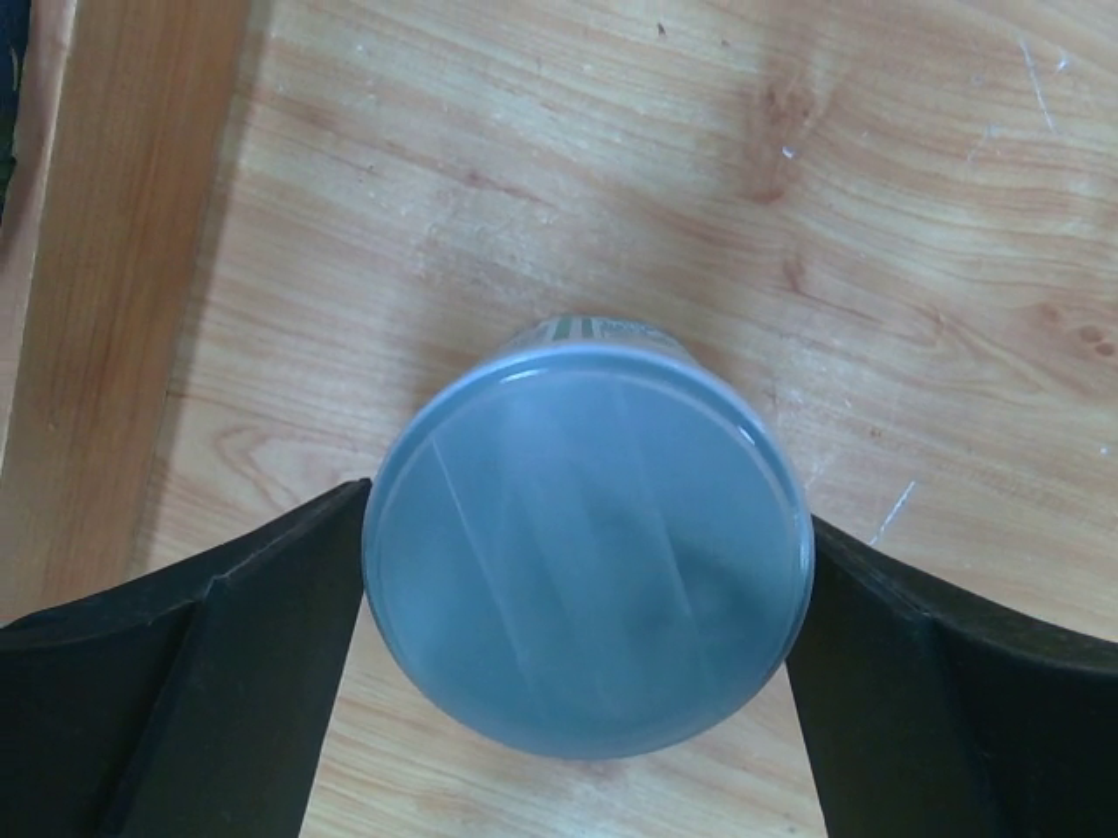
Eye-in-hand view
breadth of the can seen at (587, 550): 2.6 in.
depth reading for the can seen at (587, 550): 3.9 in.
